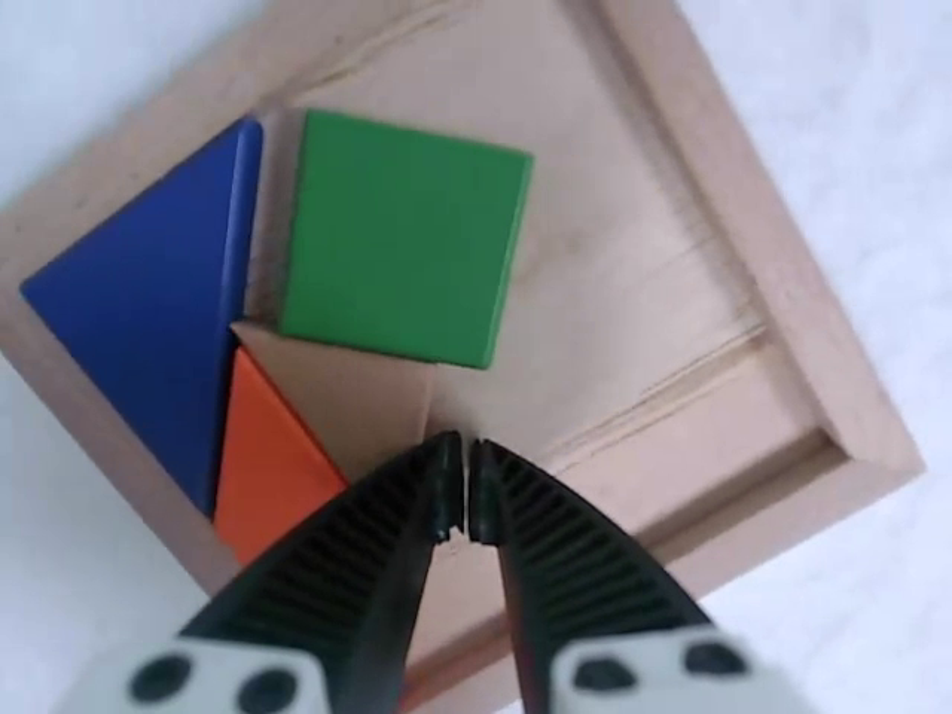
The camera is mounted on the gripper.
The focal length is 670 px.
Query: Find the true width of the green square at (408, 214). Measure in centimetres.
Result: 3.5
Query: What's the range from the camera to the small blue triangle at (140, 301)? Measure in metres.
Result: 0.109
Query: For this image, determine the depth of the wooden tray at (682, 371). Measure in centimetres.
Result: 11.9
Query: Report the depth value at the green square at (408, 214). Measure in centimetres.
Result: 10.6
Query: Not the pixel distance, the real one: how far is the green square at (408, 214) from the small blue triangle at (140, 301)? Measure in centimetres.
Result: 4.6
